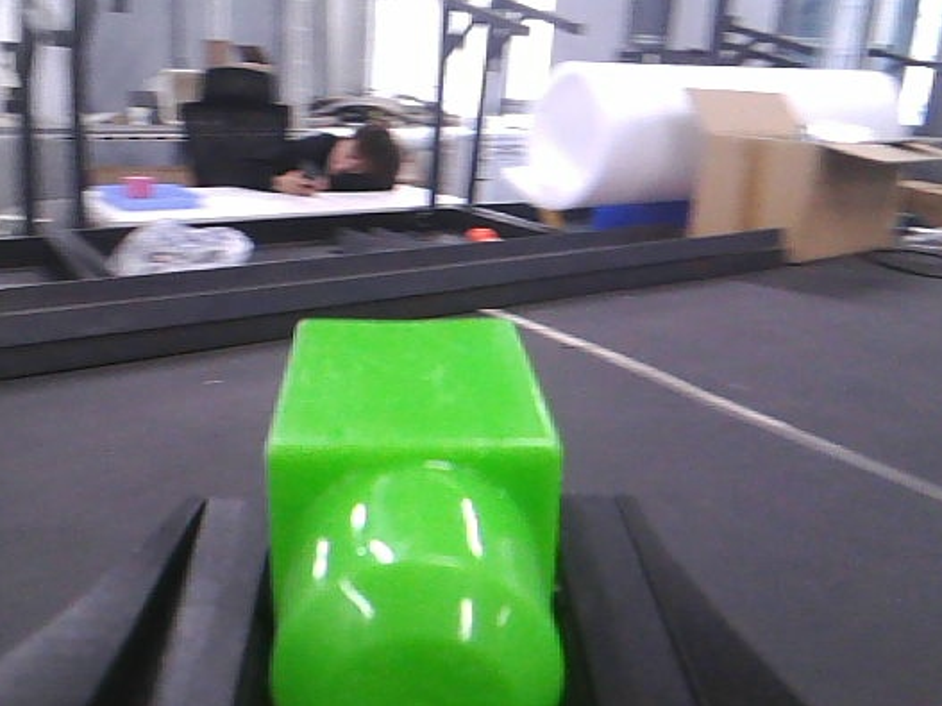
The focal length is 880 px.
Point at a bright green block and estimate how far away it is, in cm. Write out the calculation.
Location: (417, 449)
Edges: (272, 544), (556, 544)
Size in the image = 556 - 272 = 284 px
True size ≈ 3.2 cm
Depth = focal length · true size / size in the image = 880 · 3.2 / 284 = 9.9 cm
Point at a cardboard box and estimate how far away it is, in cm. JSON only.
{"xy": [830, 197], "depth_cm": 182.8}
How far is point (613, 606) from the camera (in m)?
0.094
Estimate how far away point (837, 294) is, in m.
1.580
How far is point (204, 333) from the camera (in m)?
1.177
